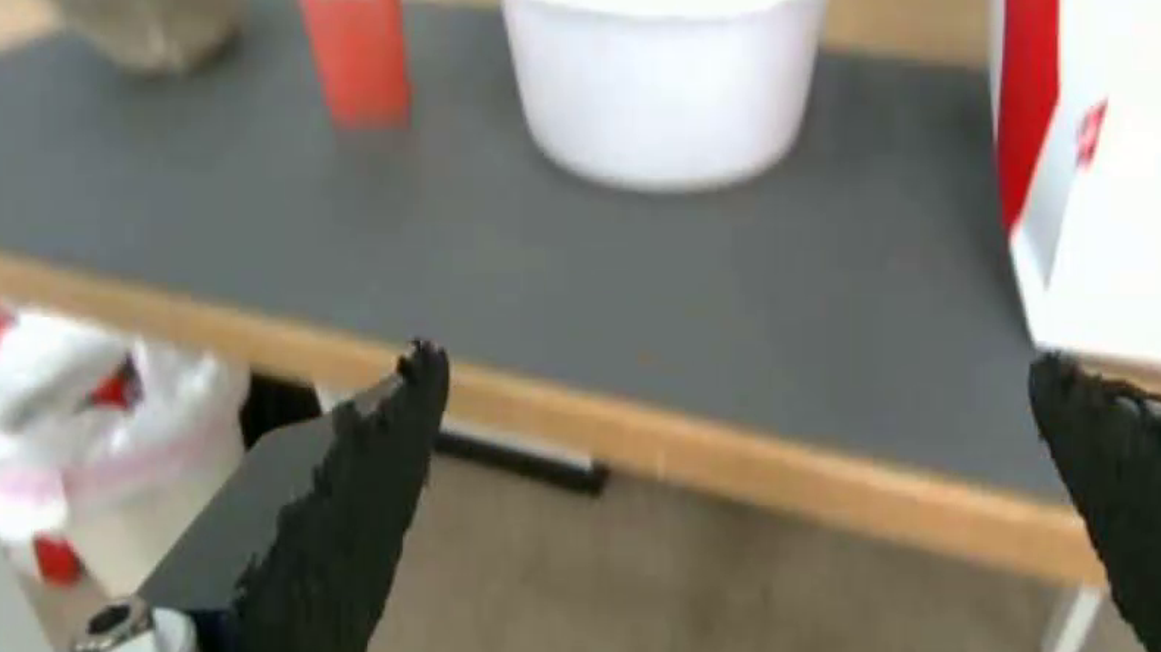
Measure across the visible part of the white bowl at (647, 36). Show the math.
True size ≈ 18.7 cm
Edges: (507, 36), (820, 36)
Apparent size = 820 - 507 = 313 px
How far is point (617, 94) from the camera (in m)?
0.396
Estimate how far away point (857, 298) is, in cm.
37.6
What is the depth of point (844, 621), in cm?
120.1
